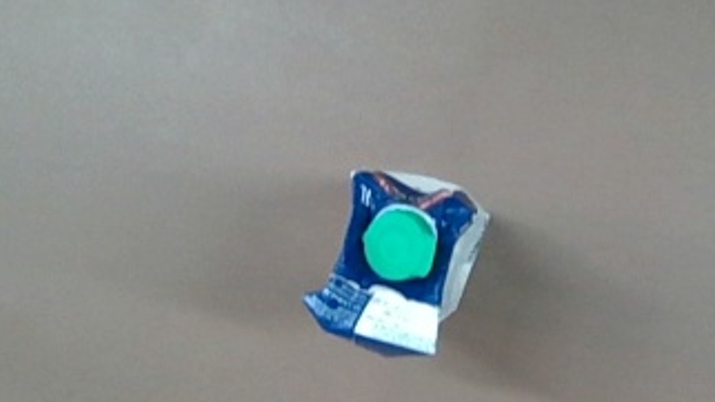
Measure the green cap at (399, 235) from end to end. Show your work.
True span ≈ 3.4 cm
Edge pixels: (399, 205), (399, 280)
Span in pixels = 280 − 205 = 75 px
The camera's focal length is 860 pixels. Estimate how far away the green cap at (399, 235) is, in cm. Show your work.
Depth = focal length × true span / span in pixels = 860 × 3.4 / 75 = 39.0 cm
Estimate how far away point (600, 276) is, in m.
0.578
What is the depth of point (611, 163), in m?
0.569
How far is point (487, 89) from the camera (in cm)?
56.7
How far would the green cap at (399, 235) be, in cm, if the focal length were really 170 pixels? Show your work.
Depth = focal length × true span / span in pixels = 170 × 3.4 / 75 = 7.7 cm
